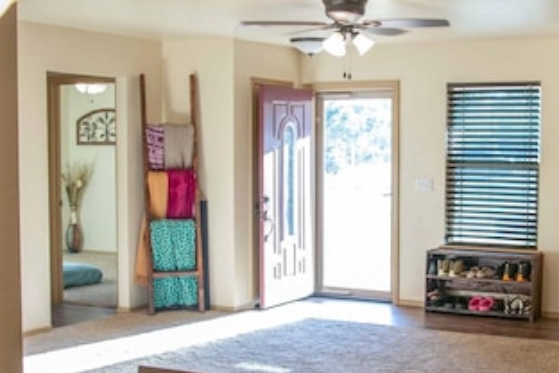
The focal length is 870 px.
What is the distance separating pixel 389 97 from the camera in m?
8.11

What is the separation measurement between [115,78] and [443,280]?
3.32 meters

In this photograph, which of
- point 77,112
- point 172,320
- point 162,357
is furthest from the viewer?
point 77,112

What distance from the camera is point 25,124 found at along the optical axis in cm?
669

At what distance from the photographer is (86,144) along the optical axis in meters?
10.5

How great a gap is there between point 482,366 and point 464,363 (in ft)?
0.47

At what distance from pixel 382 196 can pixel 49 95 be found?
313 cm

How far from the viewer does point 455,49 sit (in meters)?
7.64

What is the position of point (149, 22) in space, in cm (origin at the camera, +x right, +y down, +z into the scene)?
(-98, -124, 674)

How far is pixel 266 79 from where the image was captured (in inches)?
312

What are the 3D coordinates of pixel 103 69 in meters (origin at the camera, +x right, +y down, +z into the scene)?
(-1.44, -0.96, 7.32)

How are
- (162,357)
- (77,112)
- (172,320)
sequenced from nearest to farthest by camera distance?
(162,357) → (172,320) → (77,112)

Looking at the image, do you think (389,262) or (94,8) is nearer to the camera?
(94,8)

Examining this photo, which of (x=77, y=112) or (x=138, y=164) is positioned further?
(x=77, y=112)

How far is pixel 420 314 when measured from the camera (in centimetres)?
752

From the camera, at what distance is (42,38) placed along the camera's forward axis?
6.79m

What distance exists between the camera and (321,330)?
6.79m

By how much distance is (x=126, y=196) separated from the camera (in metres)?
7.58

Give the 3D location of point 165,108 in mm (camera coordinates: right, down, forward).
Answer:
(-1005, -692, 7876)

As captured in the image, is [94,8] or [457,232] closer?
[94,8]

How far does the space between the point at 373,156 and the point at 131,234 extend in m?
2.38

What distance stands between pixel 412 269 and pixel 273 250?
4.32 feet

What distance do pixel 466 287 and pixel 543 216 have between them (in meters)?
0.92
